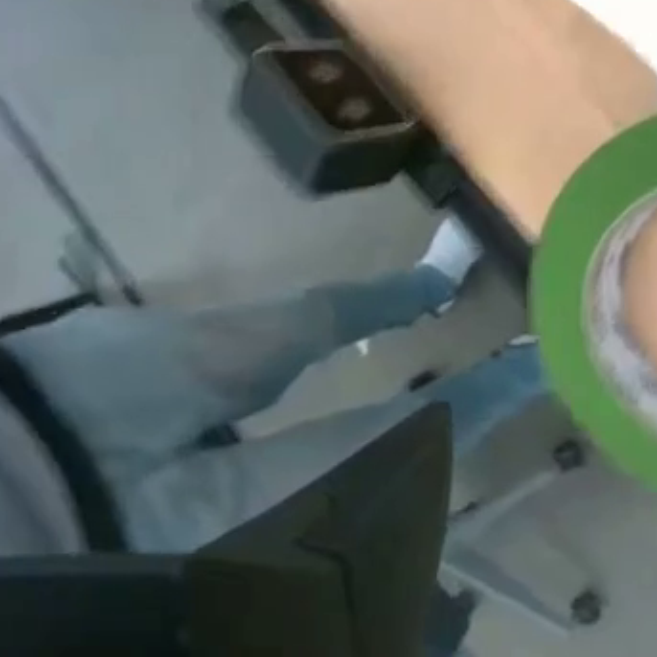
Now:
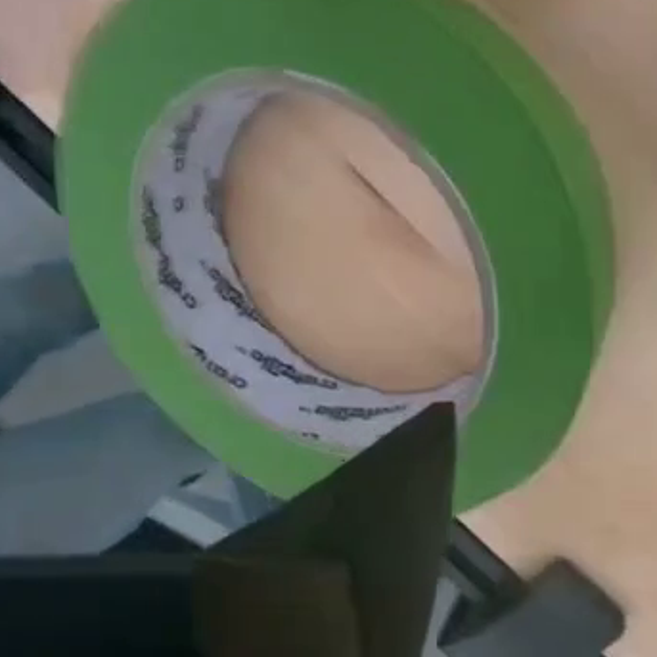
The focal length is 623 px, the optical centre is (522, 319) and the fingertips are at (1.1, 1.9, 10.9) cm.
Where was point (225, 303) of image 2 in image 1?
[617, 335]
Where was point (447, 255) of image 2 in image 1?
out of view
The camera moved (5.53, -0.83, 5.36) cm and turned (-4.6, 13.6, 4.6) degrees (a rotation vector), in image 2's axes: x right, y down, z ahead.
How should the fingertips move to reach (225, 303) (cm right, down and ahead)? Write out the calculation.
In image 1: (617, 335)
Lens distortion: small
Without the rotation = (617, 335) rotated by (4.6, -13.6, -4.6) degrees = (467, 283)
Shift in x = 467 - 225 = 242 px
Pixels from centre = 467 - 522 = -55 px
Depth = (focal length * move right - pixels from centre * move ahead) / shift = (623 * 5.53 - (-55) * 5.36) / 242 = (3445.19 - (-294.8)) / 242 = 3739.99 / 242 = 15.5 cm
Right of the camera = (x - centre x) * depth / focal length = (225 - 522) * 15.5 / 623 = -7.4 cm
Down from the camera = (y - centre y) * depth / focal length = (303 - 319) * 15.5 / 623 = -0.4 cm
From the fingertips = (right, down, depth) - fingertips = (-7.4, -0.4, 15.5) - (1.1, 1.9, 10.9) = (-8.5, -2.3, 4.6) cm
Is that point where the fingertips would close? no
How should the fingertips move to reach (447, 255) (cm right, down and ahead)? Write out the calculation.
In image 1: out of view, so can't triangulate
Depth ~ 13.8 cm
Right of the camera = (x - centre x) * depth / focal length = (447 - 522) * 13.8 / 623 = -1.7 cm
Down from the camera = (y - centre y) * depth / focal length = (255 - 319) * 13.8 / 623 = -1.4 cm
From the fingertips = (right, down, depth) - fingertips = (-1.7, -1.4, 13.8) - (1.1, 1.9, 10.9) = (-2.8, -3.3, 2.9) cm
Is that point where the fingertips would close? no
